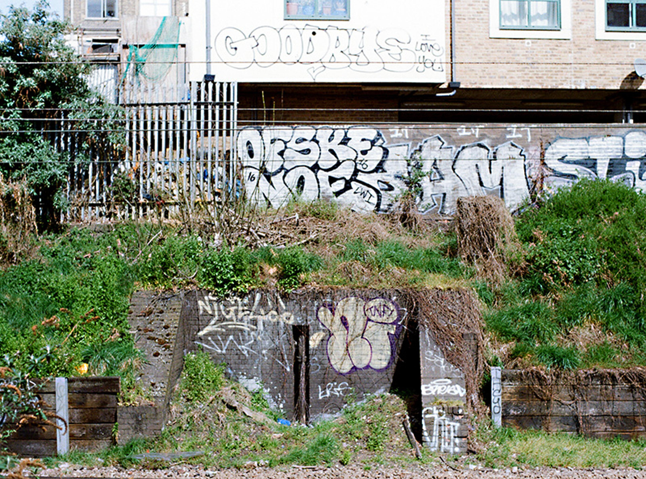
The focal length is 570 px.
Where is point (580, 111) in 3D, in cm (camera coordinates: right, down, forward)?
(633, -314, 1414)

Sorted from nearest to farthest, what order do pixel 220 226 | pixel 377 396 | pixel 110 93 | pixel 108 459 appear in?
pixel 108 459 → pixel 377 396 → pixel 220 226 → pixel 110 93

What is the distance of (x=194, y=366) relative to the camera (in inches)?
339

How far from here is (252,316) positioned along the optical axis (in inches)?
360

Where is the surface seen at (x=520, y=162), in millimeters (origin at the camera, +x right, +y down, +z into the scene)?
(4314, -1682, 12555)

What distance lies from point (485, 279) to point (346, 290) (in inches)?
101

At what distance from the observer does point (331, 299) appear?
29.8ft

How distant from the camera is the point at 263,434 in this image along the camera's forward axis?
7.85m

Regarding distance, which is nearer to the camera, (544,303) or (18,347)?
(18,347)

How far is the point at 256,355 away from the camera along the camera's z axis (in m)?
9.06

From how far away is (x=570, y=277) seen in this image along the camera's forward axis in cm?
959

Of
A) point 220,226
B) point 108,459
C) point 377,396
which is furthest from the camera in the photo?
point 220,226

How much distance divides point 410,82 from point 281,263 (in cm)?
695

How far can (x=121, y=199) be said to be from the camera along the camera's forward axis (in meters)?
12.0

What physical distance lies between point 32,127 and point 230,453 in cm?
809

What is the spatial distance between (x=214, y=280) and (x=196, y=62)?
20.9 feet

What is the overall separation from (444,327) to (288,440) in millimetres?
2748

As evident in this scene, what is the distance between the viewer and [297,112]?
14.6m

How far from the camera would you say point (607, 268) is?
975 cm

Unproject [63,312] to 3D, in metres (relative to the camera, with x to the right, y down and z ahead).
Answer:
(-3.98, 1.12, 8.82)

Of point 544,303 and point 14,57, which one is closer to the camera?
point 544,303

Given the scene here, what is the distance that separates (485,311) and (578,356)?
4.95ft

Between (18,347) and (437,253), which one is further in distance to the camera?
(437,253)
